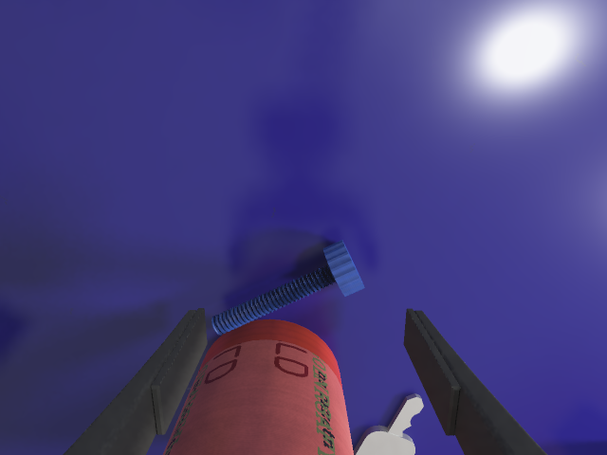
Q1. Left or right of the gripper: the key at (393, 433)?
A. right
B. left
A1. A

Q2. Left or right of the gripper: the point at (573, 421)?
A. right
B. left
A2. A

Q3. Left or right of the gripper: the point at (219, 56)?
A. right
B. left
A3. B

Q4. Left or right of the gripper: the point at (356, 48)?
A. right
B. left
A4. A

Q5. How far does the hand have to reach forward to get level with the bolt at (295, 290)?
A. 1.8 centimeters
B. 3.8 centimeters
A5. A

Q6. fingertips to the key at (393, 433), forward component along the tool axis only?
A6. 2.8 centimeters

